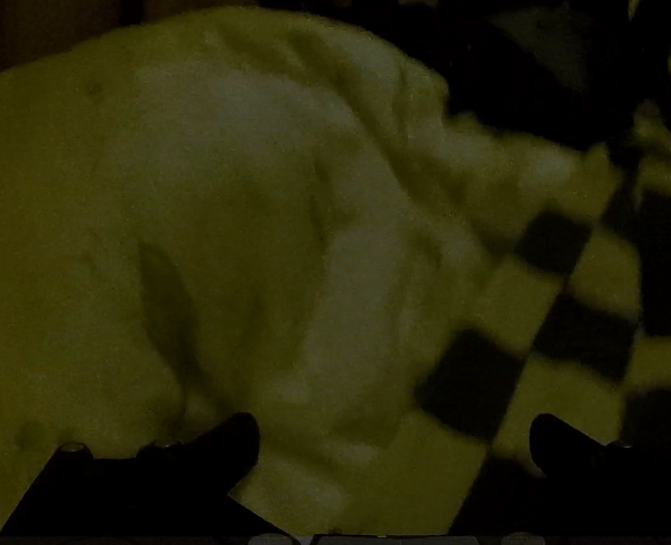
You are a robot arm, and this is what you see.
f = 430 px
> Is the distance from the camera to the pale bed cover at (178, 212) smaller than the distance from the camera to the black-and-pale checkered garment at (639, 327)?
yes
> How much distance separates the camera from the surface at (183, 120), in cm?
Its depth is about 18.0 centimeters.
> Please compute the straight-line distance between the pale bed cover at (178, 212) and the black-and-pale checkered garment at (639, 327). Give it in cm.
I get 22.6 centimeters.
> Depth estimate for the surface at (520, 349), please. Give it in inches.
I'd estimate 7.2 inches.
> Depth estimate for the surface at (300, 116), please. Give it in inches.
I'd estimate 8.5 inches.
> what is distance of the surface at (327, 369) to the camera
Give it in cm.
Close to 15.8 centimeters.
